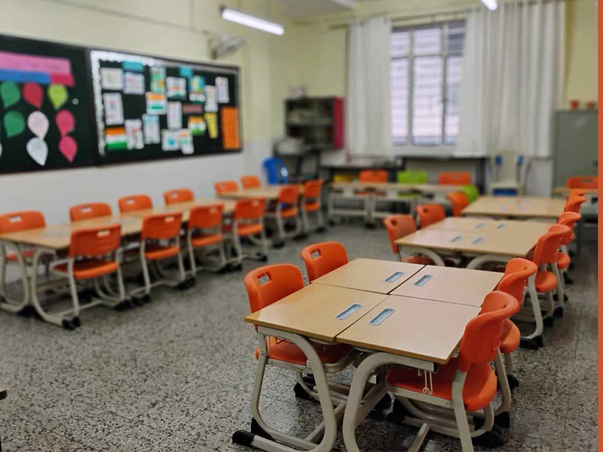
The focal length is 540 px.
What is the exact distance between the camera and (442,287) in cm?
277

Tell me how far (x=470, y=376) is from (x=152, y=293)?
3.48 m

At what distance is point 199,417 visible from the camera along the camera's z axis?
284 cm

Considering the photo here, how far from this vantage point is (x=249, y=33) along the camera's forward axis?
8754 mm

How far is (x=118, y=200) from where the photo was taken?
6.05 m

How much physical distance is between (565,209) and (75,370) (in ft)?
13.2

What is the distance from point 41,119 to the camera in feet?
18.6

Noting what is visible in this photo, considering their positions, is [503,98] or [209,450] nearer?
[209,450]

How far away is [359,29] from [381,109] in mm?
1410

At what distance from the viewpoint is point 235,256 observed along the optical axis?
6.47m

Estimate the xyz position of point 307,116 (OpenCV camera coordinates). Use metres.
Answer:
(0.11, -1.98, 9.84)

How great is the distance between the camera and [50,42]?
18.7ft

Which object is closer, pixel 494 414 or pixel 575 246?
pixel 494 414

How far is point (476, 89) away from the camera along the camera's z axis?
28.4 ft

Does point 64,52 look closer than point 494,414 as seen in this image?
No

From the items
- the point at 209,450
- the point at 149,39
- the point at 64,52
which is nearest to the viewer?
the point at 209,450

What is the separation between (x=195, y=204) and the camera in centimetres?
615

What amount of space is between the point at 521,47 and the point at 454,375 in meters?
7.42

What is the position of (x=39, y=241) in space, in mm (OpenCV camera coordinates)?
(-2057, 120, 4166)

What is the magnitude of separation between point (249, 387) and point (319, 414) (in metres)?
0.51

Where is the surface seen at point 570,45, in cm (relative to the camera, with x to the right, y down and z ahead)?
(387, -260, 807)

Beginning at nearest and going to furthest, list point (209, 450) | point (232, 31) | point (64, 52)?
1. point (209, 450)
2. point (64, 52)
3. point (232, 31)

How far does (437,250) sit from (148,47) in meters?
4.99
